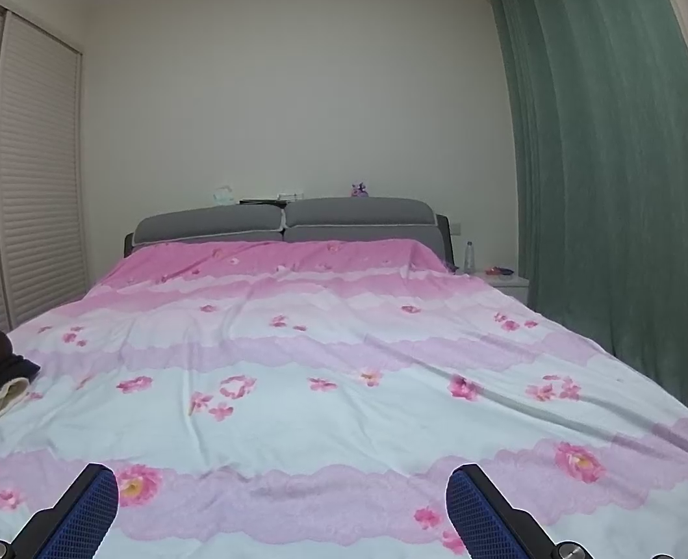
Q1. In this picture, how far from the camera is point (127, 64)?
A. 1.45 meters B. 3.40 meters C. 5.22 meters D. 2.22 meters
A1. D. 2.22 meters

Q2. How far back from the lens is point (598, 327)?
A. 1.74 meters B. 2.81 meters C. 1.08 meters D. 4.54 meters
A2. A. 1.74 meters

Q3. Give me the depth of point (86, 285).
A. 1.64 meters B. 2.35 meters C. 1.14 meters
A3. B. 2.35 meters

